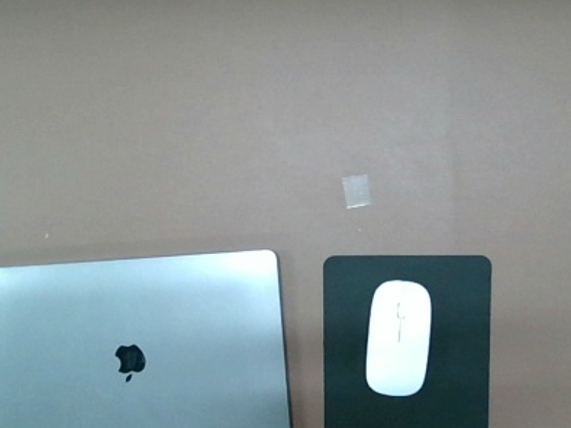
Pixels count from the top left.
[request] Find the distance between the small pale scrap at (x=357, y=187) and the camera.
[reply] Approximately 544 mm
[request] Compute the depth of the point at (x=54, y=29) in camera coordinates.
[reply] Approximately 587 mm
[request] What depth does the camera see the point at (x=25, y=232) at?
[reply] Approximately 588 mm
